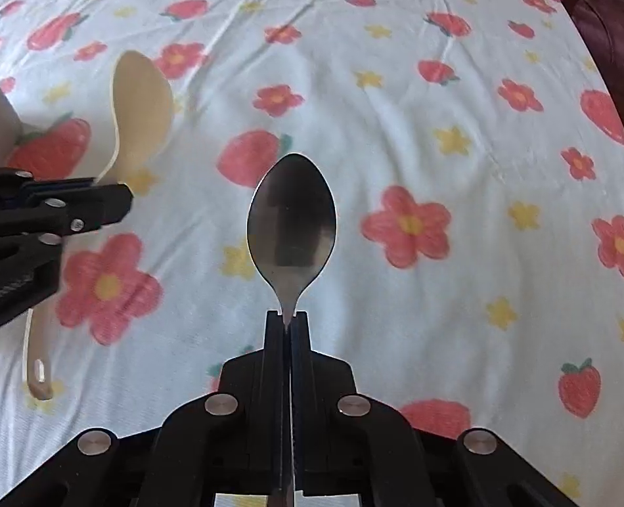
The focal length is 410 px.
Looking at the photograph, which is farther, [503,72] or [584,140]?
[503,72]

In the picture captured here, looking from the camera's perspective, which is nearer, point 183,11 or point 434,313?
point 434,313

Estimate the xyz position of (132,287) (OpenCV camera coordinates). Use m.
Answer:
(-0.102, 0.020, 0.214)

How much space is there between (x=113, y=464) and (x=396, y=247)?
7.65 inches

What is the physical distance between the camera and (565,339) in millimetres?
205

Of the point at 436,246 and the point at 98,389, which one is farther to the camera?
the point at 436,246

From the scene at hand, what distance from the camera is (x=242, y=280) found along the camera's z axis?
21.9 centimetres

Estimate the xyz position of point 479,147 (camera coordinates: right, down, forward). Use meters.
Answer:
(0.124, -0.075, 0.272)

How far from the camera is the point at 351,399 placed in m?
0.084

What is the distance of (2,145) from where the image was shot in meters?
0.251

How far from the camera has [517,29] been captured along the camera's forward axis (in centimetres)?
36.4

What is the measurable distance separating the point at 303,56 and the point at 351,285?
0.684ft

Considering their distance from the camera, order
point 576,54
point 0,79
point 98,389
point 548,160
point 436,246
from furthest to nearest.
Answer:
point 576,54 > point 0,79 > point 548,160 > point 436,246 > point 98,389

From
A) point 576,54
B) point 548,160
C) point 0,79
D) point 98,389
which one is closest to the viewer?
point 98,389

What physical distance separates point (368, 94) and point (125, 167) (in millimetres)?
199

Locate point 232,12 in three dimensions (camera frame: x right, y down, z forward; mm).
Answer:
(-77, -242, 350)

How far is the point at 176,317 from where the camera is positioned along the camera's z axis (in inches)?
8.16

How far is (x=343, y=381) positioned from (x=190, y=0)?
0.432 m

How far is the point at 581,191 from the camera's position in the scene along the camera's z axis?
25.7 cm

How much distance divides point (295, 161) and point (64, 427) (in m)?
0.183

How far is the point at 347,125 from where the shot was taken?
275 mm

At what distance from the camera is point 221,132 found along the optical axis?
270 millimetres

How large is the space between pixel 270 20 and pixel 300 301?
0.282 meters
